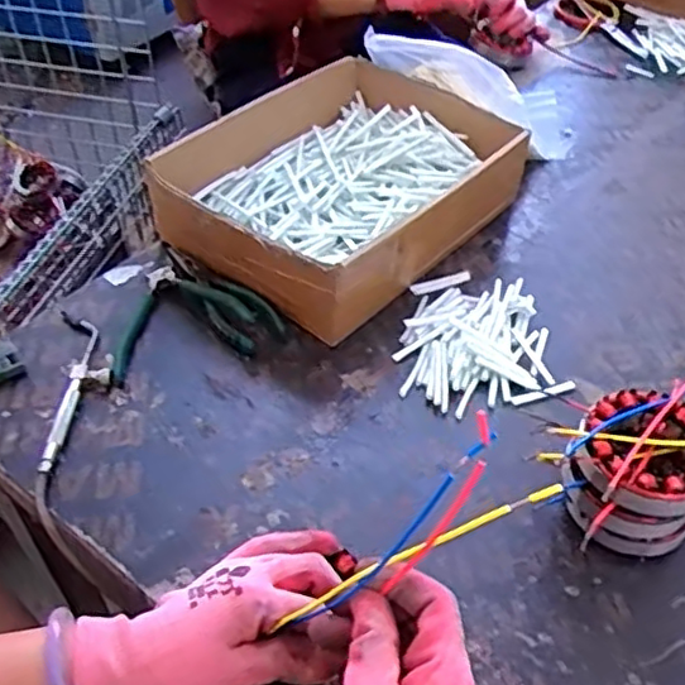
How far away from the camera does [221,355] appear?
653mm

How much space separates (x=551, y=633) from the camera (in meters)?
0.488

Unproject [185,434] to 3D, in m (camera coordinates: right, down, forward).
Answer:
(-0.125, 0.073, 0.596)

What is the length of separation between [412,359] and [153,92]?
110.8cm

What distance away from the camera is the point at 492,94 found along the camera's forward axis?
75.3cm

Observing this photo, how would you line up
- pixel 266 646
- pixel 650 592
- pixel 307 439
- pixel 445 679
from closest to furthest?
pixel 445 679 < pixel 266 646 < pixel 650 592 < pixel 307 439

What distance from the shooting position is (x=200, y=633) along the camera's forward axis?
0.410m

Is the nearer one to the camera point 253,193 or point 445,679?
point 445,679

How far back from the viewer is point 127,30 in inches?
54.64

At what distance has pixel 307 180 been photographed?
80.0cm

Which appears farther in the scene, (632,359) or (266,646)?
(632,359)

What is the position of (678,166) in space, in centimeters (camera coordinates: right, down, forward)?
(39.8, -20.9, 89.2)

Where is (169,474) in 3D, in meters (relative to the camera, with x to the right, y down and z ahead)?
(-0.131, 0.100, 0.571)

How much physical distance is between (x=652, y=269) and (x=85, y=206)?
877 mm

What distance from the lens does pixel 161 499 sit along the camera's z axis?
0.552m

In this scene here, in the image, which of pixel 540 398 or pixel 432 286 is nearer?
pixel 540 398

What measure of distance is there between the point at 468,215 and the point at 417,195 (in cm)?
5.8

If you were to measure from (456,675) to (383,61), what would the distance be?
700 millimetres

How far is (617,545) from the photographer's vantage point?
0.508 meters

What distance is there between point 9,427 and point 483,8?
0.812m

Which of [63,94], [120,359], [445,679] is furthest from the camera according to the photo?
[63,94]

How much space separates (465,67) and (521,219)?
0.579 feet

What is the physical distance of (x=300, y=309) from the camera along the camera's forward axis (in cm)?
66.2
